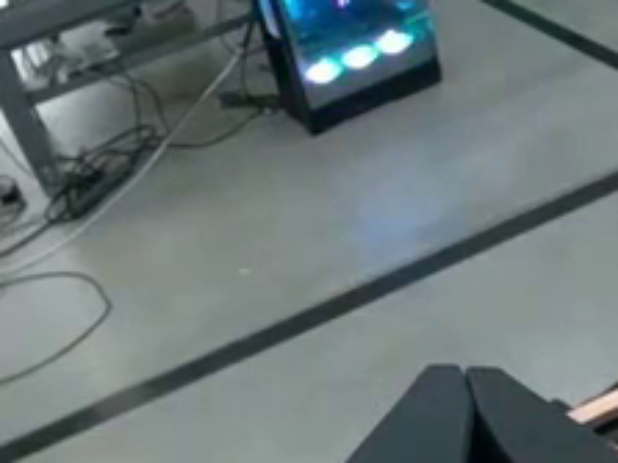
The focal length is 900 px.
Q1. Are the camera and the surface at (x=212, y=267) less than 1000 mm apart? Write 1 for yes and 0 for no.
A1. 0

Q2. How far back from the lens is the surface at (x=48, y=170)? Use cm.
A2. Around 284.0 cm.

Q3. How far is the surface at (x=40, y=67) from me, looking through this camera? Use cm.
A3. Its depth is about 296.9 cm.

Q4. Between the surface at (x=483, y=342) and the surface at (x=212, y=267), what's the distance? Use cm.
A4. That's roughly 78.1 cm.

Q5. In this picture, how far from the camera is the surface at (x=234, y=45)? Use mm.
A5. It's 3258 mm away.

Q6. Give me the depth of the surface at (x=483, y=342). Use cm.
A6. Estimated at 178.9 cm.

